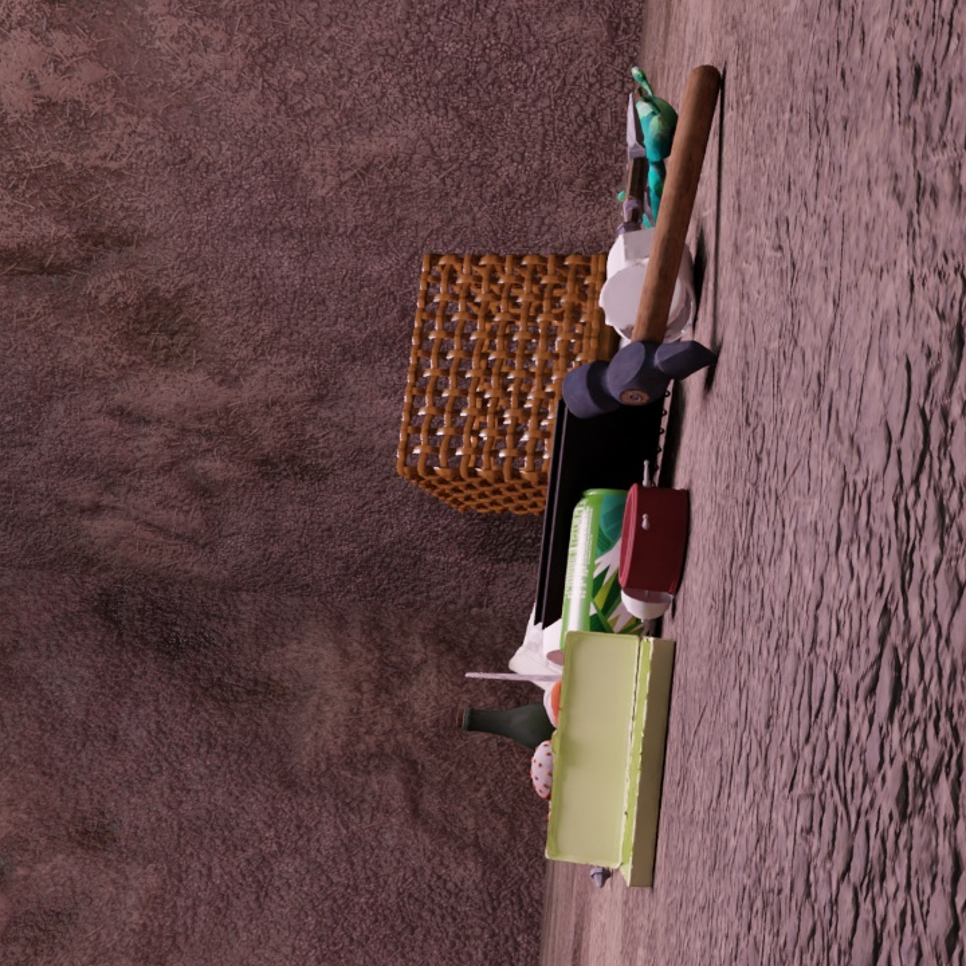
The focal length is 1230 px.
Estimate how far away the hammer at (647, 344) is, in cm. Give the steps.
Opposite edges: (716, 70), (574, 415)
Actual span across the line of sight: about 29.2 cm
Span in pixels = sqrt((716 - 574)^2 + (415 - 70)^2) = 373 px
Depth = focal length * actual span / span in pixels = 1230 * 29.2 / 373 = 96.3 cm
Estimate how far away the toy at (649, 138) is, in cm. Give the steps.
Opposite edges: (642, 70), (642, 227)
Actual span across the line of sight: about 18.2 cm
Span in pixels = 227 - 70 = 157 px
Depth = focal length * actual span / span in pixels = 1230 * 18.2 / 157 = 142.6 cm
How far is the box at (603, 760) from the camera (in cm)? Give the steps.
Opposite edges: (619, 633), (596, 867)
Actual span across the line of sight: about 18.5 cm
Span in pixels = sqrt((619 - 596)^2 + (867 - 633)^2) = 235 px
Depth = focal length * actual span / span in pixels = 1230 * 18.5 / 235 = 96.8 cm
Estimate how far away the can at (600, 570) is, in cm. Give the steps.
Opposite edges: (602, 488), (600, 632)
Actual span across the line of sight: about 12.7 cm
Span in pixels = sqrt((602 - 600)^2 + (632 - 488)^2) = 144 px
Depth = focal length * actual span / span in pixels = 1230 * 12.7 / 144 = 108.5 cm
